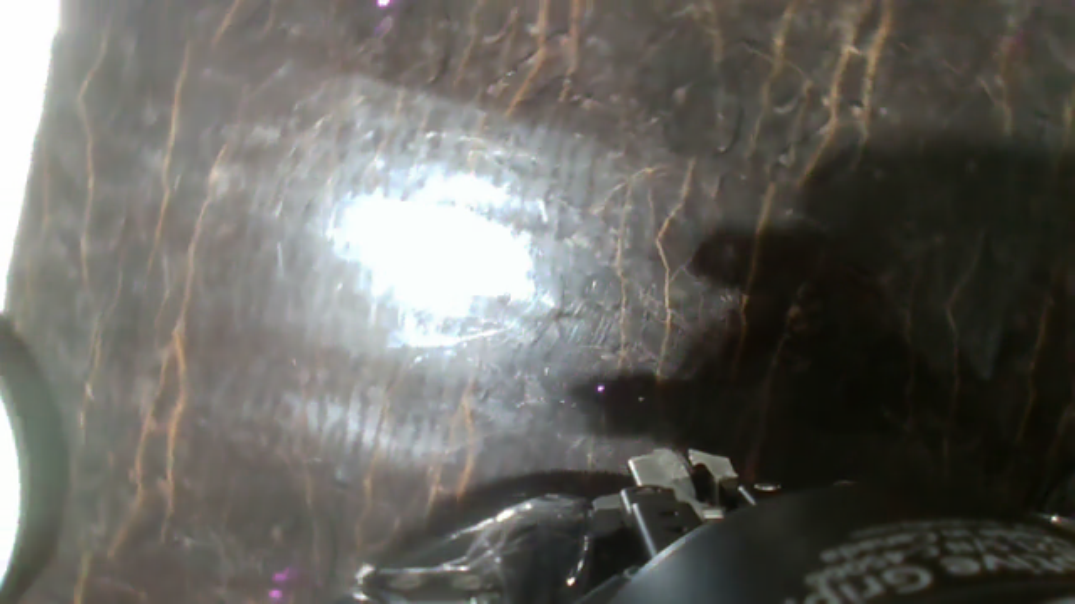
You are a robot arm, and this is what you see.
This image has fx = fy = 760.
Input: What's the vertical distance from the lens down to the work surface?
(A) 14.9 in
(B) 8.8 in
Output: A
